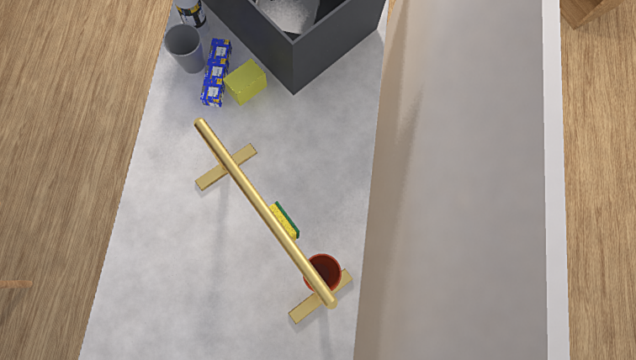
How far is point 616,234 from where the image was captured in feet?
5.669

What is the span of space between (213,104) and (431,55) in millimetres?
533

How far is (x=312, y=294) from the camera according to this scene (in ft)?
2.818

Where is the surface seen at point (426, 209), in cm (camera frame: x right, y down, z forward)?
(21.4, 5.9, 77.5)

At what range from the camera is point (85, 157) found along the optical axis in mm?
1688

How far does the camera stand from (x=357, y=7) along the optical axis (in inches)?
34.08

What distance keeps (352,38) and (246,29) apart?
0.263 meters

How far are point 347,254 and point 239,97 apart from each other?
1.485ft

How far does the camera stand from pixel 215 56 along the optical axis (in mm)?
965

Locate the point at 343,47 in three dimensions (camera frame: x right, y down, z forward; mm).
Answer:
(64, -334, 984)

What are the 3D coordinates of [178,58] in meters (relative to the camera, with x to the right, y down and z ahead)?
(-0.326, -0.284, 0.904)

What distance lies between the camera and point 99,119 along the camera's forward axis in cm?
173.6

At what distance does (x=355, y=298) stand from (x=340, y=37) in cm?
60.4

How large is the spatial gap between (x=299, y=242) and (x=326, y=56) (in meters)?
0.454

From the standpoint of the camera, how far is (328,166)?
94.8cm

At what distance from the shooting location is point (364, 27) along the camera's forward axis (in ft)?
3.221

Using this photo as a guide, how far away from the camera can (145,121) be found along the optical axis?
0.952 meters
